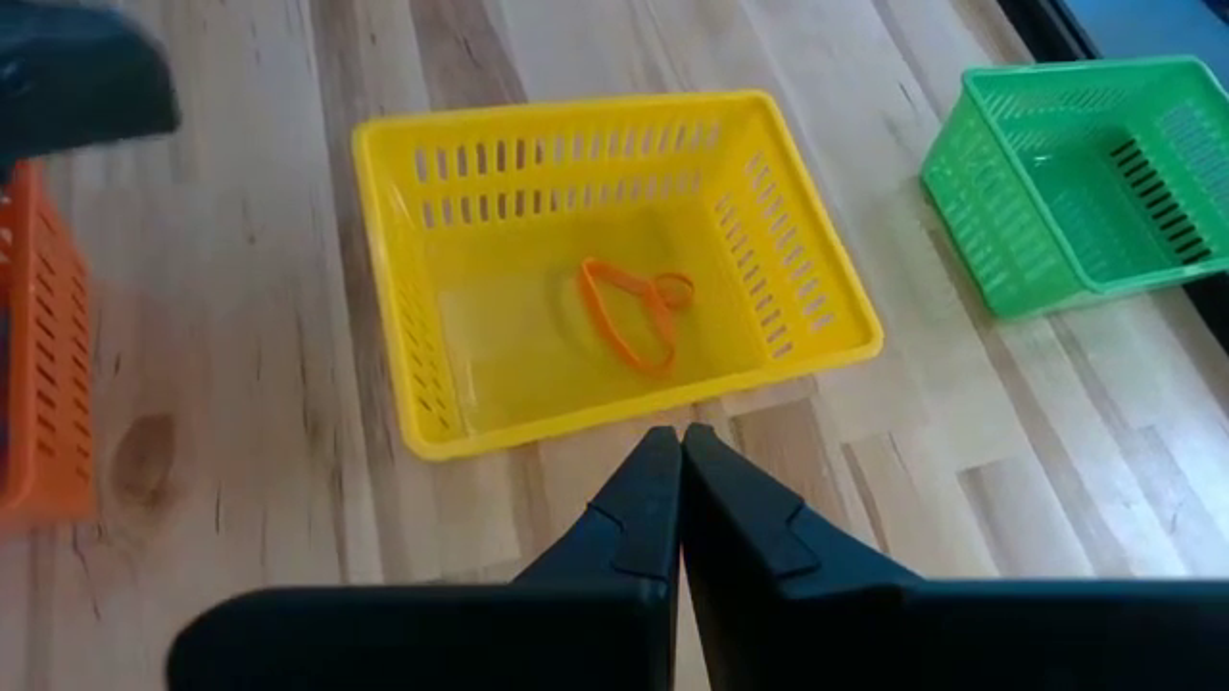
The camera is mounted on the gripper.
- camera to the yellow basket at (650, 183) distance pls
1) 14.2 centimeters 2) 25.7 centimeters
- 2
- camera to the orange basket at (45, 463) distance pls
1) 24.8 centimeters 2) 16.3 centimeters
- 2
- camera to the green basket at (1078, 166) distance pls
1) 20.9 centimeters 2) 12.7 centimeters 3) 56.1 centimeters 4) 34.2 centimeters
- 4
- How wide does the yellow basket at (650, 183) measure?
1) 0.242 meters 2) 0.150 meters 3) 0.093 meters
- 2
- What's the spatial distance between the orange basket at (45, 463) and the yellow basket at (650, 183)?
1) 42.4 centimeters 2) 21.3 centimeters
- 2
